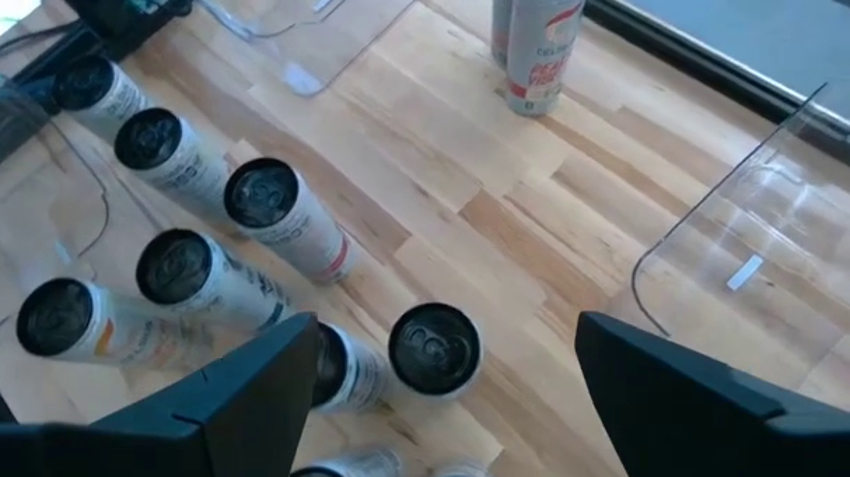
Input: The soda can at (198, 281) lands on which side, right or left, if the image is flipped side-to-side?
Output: Right.
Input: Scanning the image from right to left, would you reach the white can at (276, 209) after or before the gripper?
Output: After.
